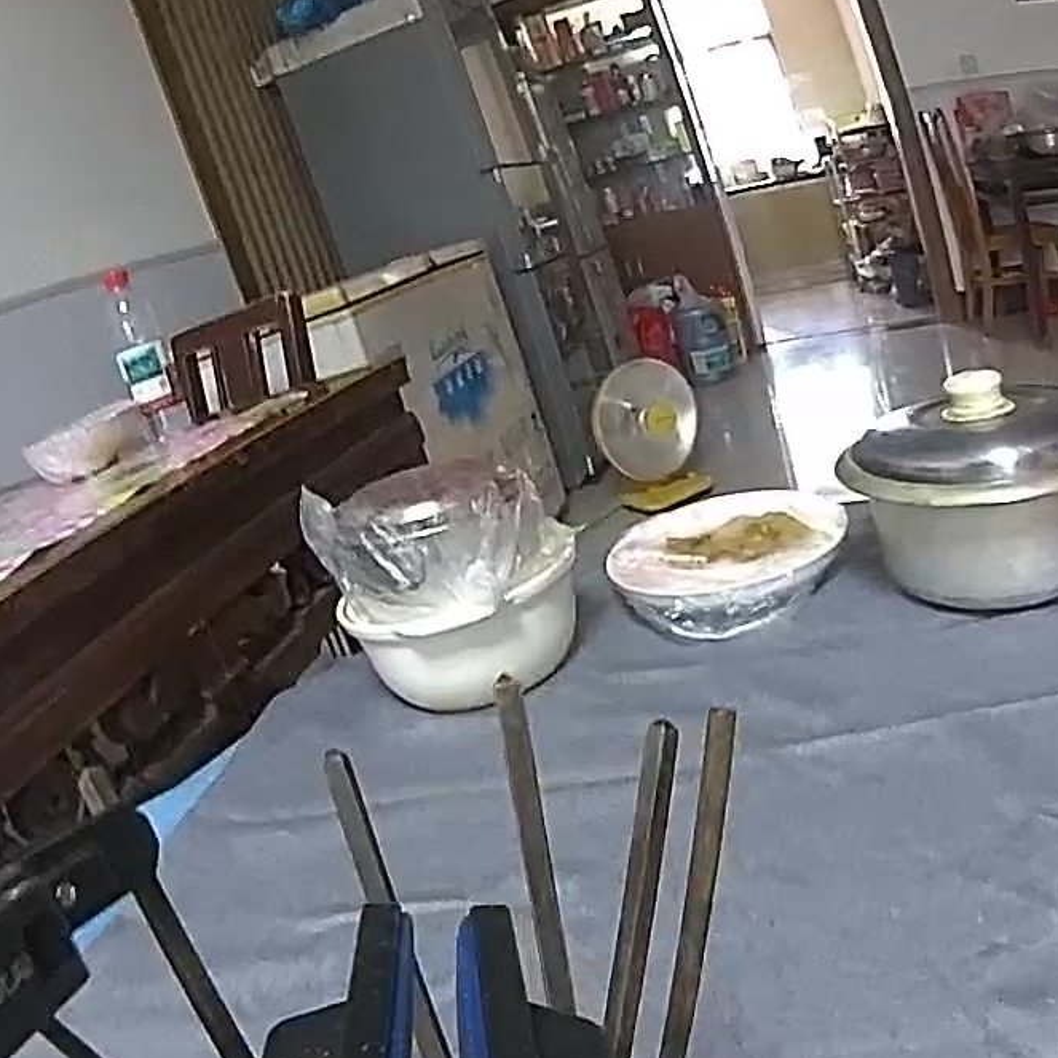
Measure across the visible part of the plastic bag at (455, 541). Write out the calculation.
Physical span ≈ 16.1 cm
Opposite edges: (327, 570), (545, 521)
Apparent span = √((545 - 327)² + (570 - 521)²) = 223 px
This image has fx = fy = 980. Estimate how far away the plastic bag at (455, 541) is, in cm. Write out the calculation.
Distance from the camera = focal length × physical span / apparent span = 980 × 16.1 / 223 = 70.8 cm
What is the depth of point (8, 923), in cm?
13.4
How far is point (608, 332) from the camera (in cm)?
381.4
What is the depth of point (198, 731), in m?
0.806
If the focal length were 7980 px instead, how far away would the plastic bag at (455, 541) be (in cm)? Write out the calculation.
Distance from the camera = focal length × physical span / apparent span = 7980 × 16.1 / 223 = 576.1 cm
